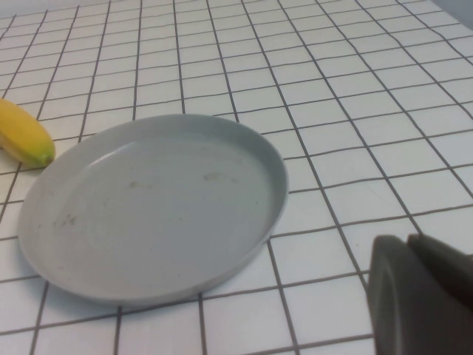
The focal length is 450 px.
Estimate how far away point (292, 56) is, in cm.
51.1
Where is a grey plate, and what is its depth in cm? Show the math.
Location: (147, 207)
Opposite edges: (19, 237), (287, 184)
Apparent size = sqrt((287 - 19)^2 + (237 - 184)^2) = 273 px
Actual size: about 18.9 cm
Distance from the camera = focal length * actual size / apparent size = 450 * 18.9 / 273 = 31.2 cm
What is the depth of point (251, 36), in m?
0.562
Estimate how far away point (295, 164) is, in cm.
36.6
